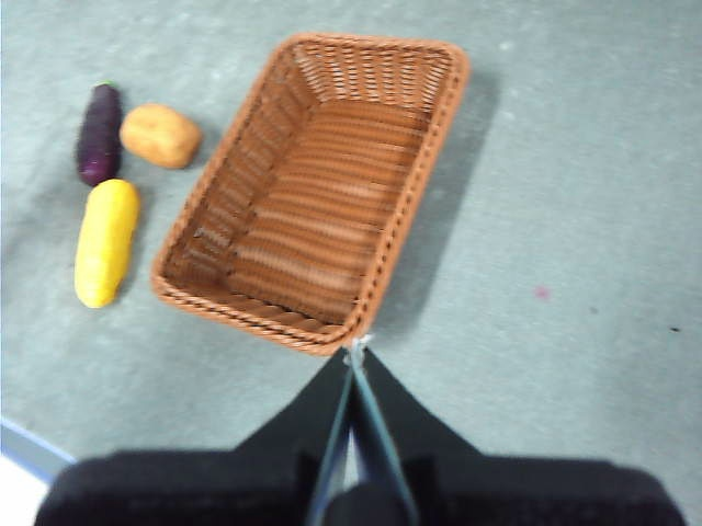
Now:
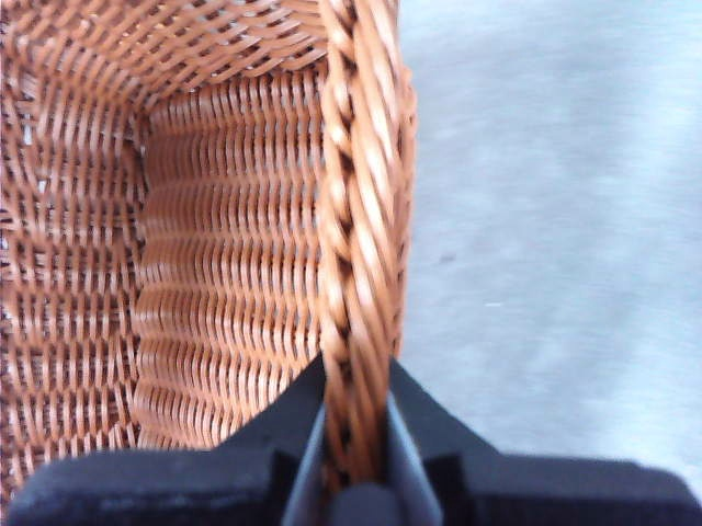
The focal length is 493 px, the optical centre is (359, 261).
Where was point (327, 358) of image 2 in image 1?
moved
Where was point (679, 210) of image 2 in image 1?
[478, 203]
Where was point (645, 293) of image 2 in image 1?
[464, 246]
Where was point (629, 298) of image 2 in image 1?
[456, 250]
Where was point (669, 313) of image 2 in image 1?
[478, 255]
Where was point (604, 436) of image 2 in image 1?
[449, 326]
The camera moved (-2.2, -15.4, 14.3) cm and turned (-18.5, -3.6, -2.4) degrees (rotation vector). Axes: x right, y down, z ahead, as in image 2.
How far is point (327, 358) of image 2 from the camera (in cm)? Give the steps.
Match in image 1: it moved, so can't triangulate
Depth by eye ~ 9.8 cm
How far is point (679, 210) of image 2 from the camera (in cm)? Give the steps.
Match in image 1: (478, 203)
Lens distortion: small
Without the rotation = (478, 203) rotated by (18.5, 3.6, 2.4) degrees = (531, 33)
Shift in y = 33 - 210 = -177 px
Pixels from centre = 33 - 261 = -228 px
Depth = (focal length * move down - pixels from centre * move ahead) / shift = (493 * (-15.4) - (-228) * 14.3) / (-177) = (-7592.2 - (-3260.4)) / (-177) = -4331.8 / (-177) = 24.5 cm
